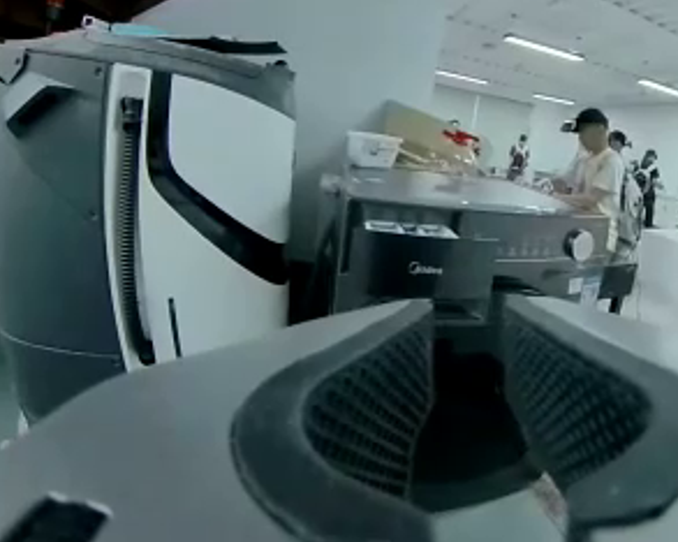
am i right that pixel (x=408, y=35) is further from camera than pixel (x=630, y=279)
Answer yes or no.
Answer: Yes
In this picture, how far from the camera is pixel (x=609, y=290)? Give it in feet.
Answer: 3.6 ft
For this image, determine the depth of pixel (x=667, y=133). Give it in feet.
Answer: 12.9 ft
What's the camera depth reading for pixel (x=653, y=269)? Give it in feet.
Answer: 8.6 ft
Tell me the distance between the camera and pixel (x=258, y=179). Give it in feet.
Answer: 2.4 ft
What's the depth of pixel (x=482, y=84) in this frame? Give it in feet.
Answer: 15.7 ft
